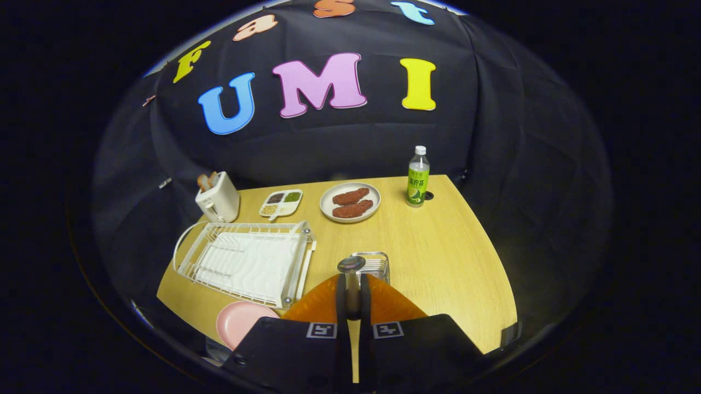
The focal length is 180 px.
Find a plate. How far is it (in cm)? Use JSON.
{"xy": [349, 186], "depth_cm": 63.7}
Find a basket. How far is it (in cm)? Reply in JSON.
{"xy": [247, 258], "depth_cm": 42.0}
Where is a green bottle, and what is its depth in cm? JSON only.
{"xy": [417, 185], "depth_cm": 48.4}
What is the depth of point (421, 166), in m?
0.456
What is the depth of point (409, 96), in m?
0.570
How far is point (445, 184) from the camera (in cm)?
61.8
